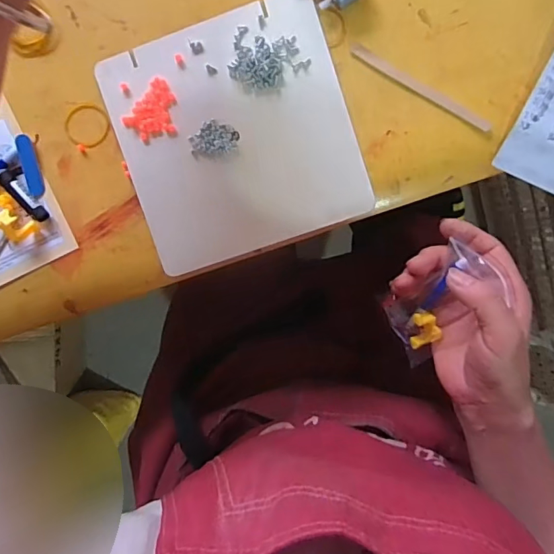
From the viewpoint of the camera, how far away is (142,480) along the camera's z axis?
520 millimetres

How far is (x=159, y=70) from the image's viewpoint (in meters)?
0.367

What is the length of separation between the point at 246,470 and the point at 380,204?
22.2 centimetres

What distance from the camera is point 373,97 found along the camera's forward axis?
1.182 ft

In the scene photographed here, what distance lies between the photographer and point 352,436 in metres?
0.391

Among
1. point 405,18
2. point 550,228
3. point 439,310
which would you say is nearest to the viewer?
point 405,18

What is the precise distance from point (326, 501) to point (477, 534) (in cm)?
8.6

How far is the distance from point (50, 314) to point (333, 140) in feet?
0.909

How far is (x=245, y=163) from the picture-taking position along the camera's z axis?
0.373m

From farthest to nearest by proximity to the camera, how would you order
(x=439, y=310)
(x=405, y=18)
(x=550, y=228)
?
(x=550, y=228)
(x=439, y=310)
(x=405, y=18)

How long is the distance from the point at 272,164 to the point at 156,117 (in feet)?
0.324

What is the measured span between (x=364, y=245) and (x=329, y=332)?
4.54 inches

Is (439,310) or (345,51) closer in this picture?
(345,51)

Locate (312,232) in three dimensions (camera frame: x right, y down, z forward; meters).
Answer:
(0.029, -0.036, 0.381)

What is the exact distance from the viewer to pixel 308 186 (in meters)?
0.373

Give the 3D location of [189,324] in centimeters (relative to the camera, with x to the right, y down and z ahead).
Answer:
(-10.4, 5.6, 55.5)

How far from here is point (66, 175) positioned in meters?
0.384

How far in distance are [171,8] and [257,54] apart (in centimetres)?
8.0

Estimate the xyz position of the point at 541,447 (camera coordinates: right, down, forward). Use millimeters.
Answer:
(206, 133, 364)

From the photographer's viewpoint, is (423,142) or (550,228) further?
(550,228)

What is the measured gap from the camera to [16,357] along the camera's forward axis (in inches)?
33.11

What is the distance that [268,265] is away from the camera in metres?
0.585
